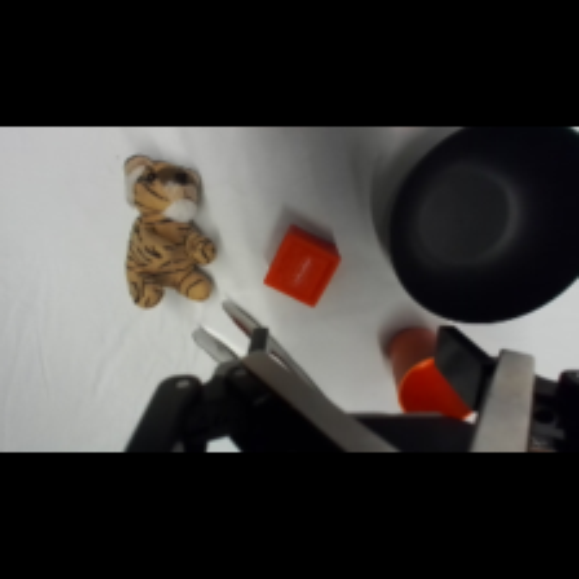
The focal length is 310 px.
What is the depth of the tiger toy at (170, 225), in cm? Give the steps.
Physical size ≈ 12.5 cm
Opposite edges: (169, 163), (172, 287)
Size in pixels = √((172 − 169)² + (287 − 163)²) = 124 px
Depth = focal length × physical size ÷ size in pixels = 310 × 12.5 ÷ 124 = 31.2 cm
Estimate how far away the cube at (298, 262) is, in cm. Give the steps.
Physical size ≈ 5.5 cm
Opposite edges: (277, 252), (328, 278)
Size in pixels = √((328 − 277)² + (278 − 252)²) = 57 px
Depth = focal length × physical size ÷ size in pixels = 310 × 5.5 ÷ 57 = 29.9 cm
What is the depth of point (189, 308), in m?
0.373
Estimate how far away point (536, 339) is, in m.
0.361
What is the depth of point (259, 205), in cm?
32.9
